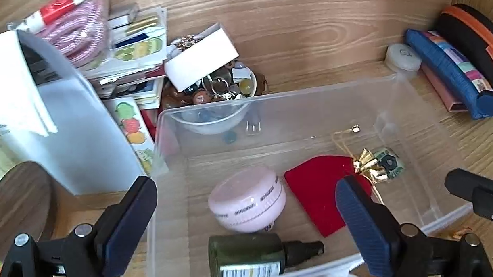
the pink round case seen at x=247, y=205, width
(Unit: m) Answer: Around 0.057 metres.
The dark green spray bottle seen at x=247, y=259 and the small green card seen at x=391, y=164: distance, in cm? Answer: Around 17.6 centimetres.
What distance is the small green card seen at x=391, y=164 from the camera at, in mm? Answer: Around 226 millimetres.
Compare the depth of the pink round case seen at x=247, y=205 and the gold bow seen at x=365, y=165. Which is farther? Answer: The gold bow.
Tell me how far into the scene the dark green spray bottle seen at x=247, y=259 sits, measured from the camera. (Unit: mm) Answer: Around 153 millimetres.
